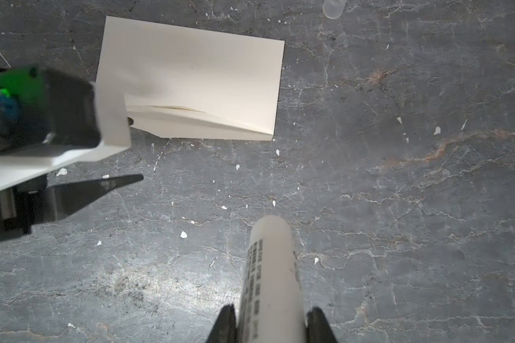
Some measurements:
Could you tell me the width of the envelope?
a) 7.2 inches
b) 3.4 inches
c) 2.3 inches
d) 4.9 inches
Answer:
d
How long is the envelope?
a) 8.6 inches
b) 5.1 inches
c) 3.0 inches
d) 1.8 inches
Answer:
a
